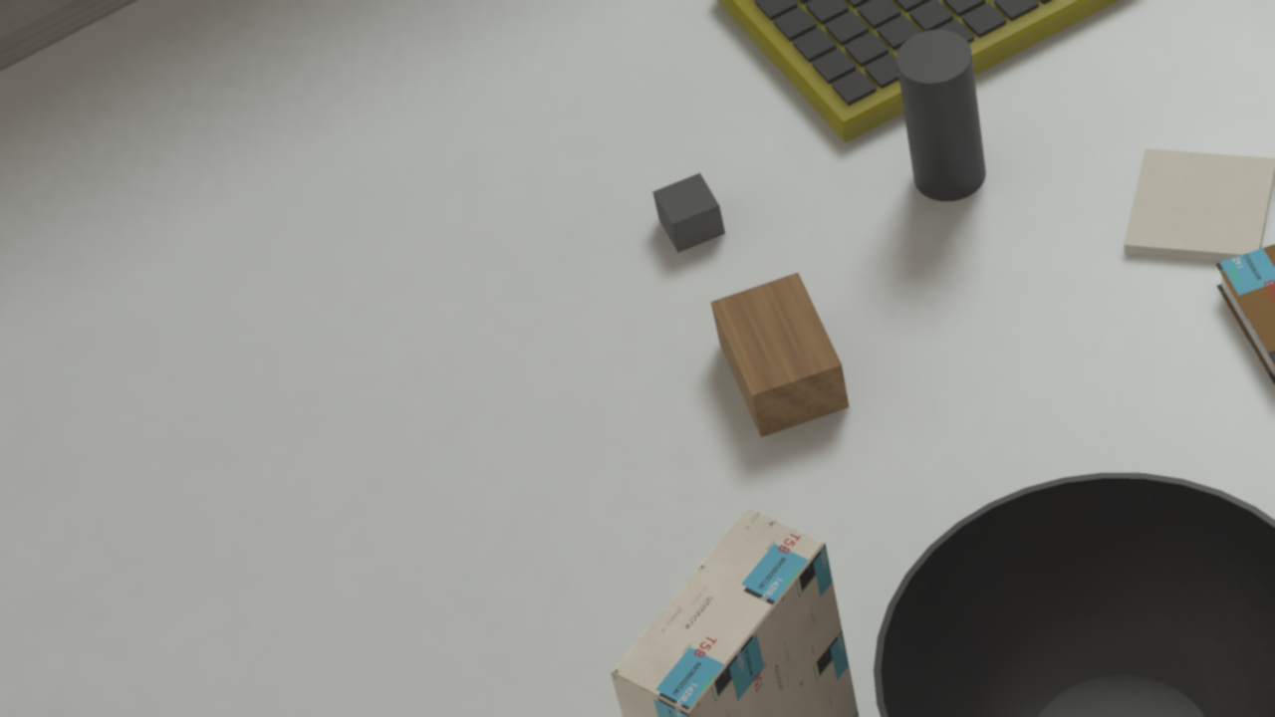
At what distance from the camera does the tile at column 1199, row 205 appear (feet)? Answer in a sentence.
Its depth is about 5.3 feet.
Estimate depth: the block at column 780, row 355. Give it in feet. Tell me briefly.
5.1 feet, roughly.
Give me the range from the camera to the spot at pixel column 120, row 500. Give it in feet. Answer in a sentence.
It's roughly 5.3 feet from the lens.
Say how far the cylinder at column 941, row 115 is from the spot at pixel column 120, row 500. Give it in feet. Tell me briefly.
Approximately 1.4 feet.
